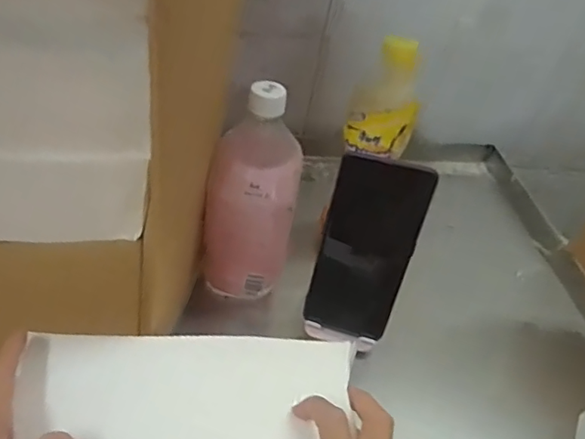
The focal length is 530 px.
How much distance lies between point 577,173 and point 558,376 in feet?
1.355

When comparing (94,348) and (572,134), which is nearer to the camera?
(94,348)

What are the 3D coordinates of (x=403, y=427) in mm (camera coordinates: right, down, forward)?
(96, 188, 469)

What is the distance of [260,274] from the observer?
1.691 ft

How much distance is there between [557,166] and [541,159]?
0.030 metres

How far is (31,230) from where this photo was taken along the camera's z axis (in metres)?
0.665

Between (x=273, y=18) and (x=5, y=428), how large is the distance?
54.2 centimetres

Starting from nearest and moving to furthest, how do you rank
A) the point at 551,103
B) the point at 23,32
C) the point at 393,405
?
the point at 393,405
the point at 23,32
the point at 551,103

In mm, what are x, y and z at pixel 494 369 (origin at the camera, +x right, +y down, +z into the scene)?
(186, 146, 517)

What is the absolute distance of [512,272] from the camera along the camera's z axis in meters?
0.633

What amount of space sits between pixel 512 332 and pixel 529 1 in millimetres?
390

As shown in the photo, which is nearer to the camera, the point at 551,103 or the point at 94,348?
the point at 94,348

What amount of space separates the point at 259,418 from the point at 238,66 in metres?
0.456

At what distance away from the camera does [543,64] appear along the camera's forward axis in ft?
2.490

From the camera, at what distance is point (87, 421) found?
13.01 inches

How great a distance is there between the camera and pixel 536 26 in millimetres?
730

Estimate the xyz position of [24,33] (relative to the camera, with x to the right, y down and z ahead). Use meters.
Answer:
(-0.322, -0.215, 0.637)

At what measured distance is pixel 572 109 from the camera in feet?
2.615

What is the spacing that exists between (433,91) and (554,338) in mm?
341

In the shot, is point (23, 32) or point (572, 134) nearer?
point (23, 32)

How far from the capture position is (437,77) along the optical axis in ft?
2.407

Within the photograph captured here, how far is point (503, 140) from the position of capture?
803mm

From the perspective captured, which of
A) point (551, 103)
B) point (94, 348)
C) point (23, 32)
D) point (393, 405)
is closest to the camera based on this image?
point (94, 348)
